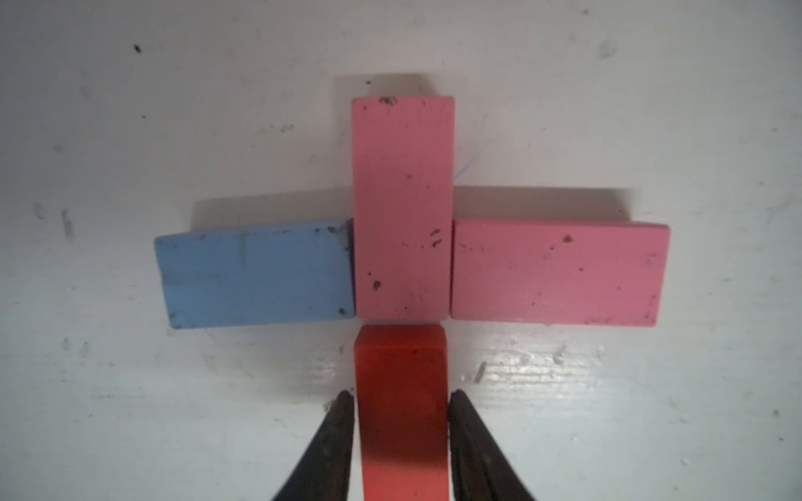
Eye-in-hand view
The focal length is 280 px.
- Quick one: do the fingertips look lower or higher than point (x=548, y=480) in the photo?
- The fingertips are higher in the photo.
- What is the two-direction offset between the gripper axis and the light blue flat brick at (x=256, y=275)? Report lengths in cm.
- To line the gripper up with the light blue flat brick at (x=256, y=275) in its own frame, it should move 4.4 cm to the left and 4.2 cm up.
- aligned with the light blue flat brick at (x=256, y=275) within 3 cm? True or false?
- false
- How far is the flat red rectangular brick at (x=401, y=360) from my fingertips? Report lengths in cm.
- Around 2.0 cm, I'd say.
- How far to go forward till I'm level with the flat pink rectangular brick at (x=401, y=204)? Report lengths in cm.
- The flat pink rectangular brick at (x=401, y=204): 1.3 cm.
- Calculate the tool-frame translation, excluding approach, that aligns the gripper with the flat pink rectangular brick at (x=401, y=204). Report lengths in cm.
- Shift 0.1 cm to the right and 6.2 cm up.
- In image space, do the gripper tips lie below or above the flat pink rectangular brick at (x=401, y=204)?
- In the photo, the gripper tips are below the flat pink rectangular brick at (x=401, y=204).
